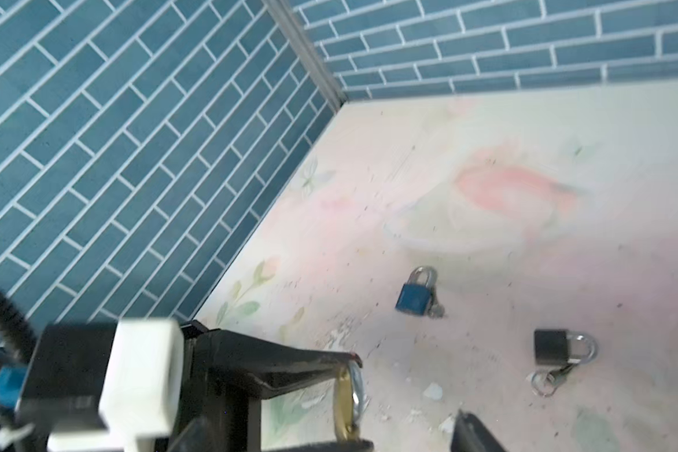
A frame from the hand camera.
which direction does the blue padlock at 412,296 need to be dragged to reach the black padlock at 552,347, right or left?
Right
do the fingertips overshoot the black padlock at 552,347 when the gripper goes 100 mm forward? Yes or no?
No
